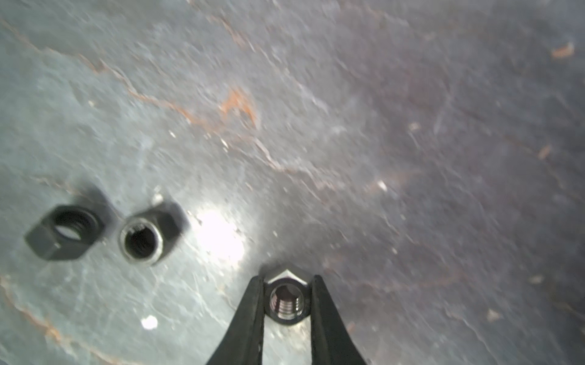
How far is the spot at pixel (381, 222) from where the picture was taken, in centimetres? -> 9.5 centimetres.
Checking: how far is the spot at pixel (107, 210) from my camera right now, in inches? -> 4.0 inches.
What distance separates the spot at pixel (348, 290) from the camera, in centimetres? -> 9.8 centimetres.
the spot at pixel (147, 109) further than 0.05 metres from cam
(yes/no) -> Yes.
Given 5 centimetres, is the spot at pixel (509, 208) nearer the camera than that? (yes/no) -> No.
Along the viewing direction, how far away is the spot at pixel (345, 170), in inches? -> 3.7 inches.
